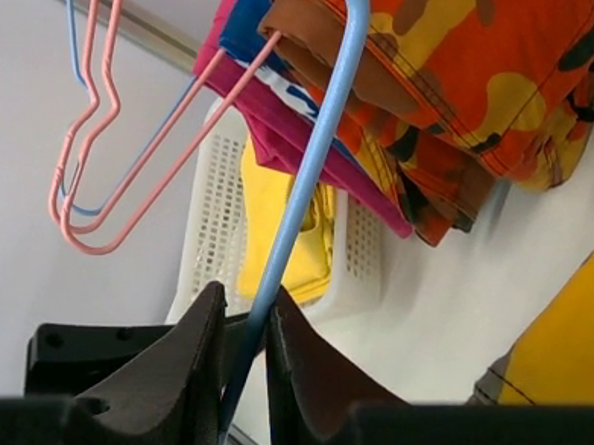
Report the depth value at pixel (22, 113). (in cm) Roughly is fine. Tell me briefly.
=> Maybe 75 centimeters.
What depth does the camera see pixel (228, 272) at, in cm? Roughly is fine. Tell me briefly.
=> Approximately 83 centimeters.
In this picture, how far from the camera is pixel (237, 9), in cm? Roughly is fine. Tell me briefly.
=> It's roughly 39 centimeters from the lens.
Quick one: depth of pixel (113, 292), in cm? Roughly is fine. Tell me briefly.
=> Pixel (113, 292) sits about 87 centimeters away.
Which sits closer to the camera, pixel (12, 342) or pixel (430, 252), in this frame? Tell me briefly.
=> Pixel (430, 252) is closer to the camera.
distance from camera to pixel (164, 6), in cm? Roughly is fine. Tell me briefly.
=> Roughly 86 centimeters from the viewpoint.
